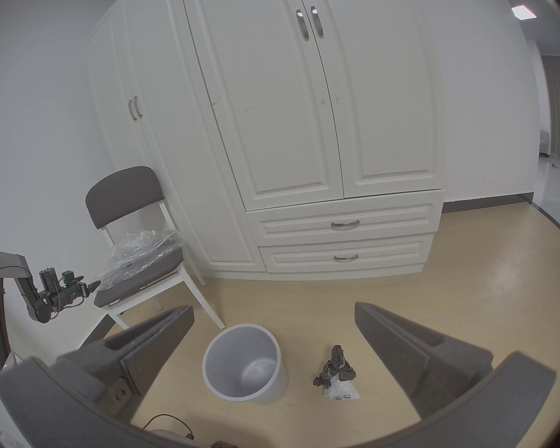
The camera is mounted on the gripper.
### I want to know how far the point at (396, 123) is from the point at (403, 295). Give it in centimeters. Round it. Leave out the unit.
70

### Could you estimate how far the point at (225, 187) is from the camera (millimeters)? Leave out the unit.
696

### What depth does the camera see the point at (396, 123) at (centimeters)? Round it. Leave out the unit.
45

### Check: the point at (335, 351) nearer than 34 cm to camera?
Nope.

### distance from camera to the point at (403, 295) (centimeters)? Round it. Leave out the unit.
67

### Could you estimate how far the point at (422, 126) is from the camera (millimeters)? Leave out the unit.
434

